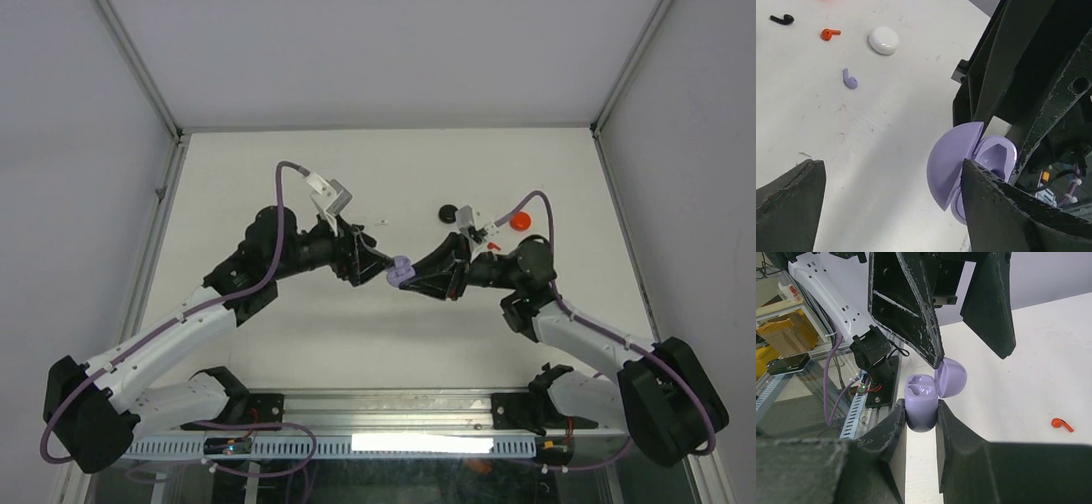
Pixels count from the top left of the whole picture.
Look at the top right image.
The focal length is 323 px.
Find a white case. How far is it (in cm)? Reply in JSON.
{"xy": [883, 40], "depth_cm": 50.3}
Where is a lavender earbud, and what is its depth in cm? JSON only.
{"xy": [850, 81], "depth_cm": 45.4}
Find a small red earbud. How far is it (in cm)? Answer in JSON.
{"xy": [830, 33], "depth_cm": 47.7}
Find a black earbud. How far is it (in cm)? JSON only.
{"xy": [784, 21], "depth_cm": 45.8}
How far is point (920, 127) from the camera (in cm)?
47.6
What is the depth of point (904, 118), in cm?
47.0
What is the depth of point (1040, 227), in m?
0.07
